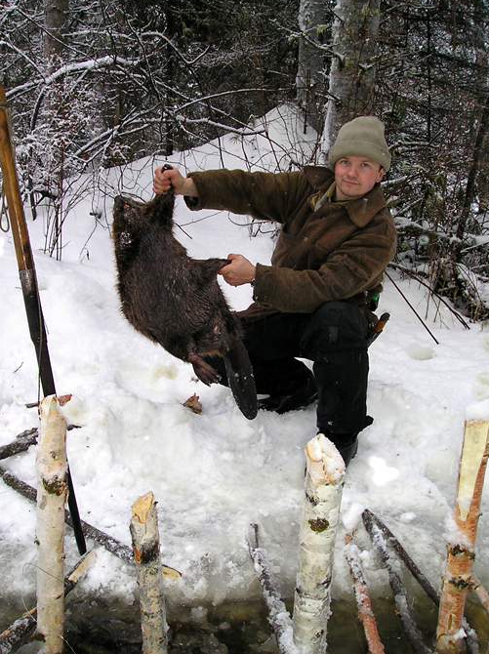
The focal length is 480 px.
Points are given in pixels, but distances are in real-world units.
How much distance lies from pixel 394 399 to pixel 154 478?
136cm

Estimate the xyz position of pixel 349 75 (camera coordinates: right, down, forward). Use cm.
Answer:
(79, -188, 355)

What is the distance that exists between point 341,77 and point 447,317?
2.05 meters

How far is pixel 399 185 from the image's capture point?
12.9 ft

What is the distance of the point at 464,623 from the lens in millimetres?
1588

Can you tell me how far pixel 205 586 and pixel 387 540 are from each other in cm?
72

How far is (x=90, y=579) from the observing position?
5.78 ft

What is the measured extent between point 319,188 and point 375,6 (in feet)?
6.54

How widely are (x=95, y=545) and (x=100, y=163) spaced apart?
3.31 meters

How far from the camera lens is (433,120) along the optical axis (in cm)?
528

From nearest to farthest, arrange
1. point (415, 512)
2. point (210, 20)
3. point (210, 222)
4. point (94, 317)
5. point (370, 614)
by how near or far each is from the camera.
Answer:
point (370, 614)
point (415, 512)
point (94, 317)
point (210, 222)
point (210, 20)

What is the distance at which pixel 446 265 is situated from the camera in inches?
158

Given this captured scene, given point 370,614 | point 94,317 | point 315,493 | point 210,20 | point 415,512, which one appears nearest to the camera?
point 315,493

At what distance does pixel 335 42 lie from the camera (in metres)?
3.61

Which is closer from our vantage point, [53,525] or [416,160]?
[53,525]

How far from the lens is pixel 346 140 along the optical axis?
2.23m

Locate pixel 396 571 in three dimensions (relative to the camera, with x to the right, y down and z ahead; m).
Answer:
(0.54, 0.87, 1.79)

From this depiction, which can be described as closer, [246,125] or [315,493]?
[315,493]

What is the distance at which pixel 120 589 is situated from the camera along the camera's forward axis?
68.6 inches

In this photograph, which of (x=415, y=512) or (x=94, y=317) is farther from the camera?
(x=94, y=317)

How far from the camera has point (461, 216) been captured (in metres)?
4.04

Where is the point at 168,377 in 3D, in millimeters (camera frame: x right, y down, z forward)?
(-475, 310, 3014)

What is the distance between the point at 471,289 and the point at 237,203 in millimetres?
2308
